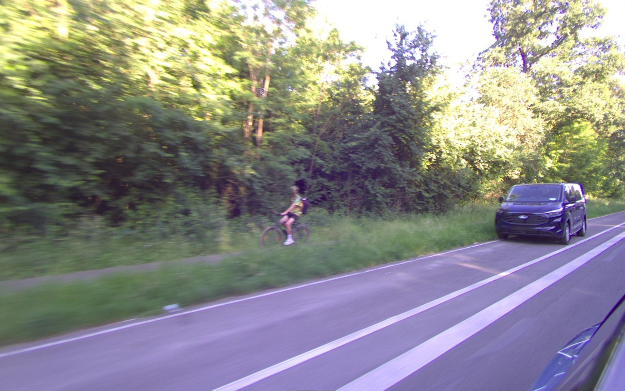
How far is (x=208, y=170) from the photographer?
44.1 feet

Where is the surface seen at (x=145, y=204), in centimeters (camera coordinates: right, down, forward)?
(-463, 36, 916)

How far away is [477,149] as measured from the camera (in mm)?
19263

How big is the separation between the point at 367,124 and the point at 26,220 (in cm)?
1254

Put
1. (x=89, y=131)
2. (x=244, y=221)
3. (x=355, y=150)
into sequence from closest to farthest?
(x=89, y=131) < (x=244, y=221) < (x=355, y=150)

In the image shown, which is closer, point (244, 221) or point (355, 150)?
point (244, 221)

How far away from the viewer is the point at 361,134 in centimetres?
1395

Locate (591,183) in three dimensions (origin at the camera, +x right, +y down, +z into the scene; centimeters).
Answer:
(4162, -114, 4746)

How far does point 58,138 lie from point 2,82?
149cm

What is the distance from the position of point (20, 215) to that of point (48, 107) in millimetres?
2430

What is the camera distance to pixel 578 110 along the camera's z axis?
2845 cm

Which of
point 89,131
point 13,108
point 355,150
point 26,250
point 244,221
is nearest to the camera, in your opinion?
point 13,108

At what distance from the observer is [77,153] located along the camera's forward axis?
7.71 meters

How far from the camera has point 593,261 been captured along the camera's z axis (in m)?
7.27

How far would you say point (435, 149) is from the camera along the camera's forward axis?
18.2 meters

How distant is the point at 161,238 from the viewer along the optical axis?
854 cm

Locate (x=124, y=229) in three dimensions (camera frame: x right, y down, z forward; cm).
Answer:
(-540, 106, 949)

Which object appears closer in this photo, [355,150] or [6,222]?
[6,222]

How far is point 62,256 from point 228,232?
4208 mm

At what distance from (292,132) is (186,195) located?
7177 millimetres

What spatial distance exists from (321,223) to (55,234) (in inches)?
325

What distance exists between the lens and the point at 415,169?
47.3ft
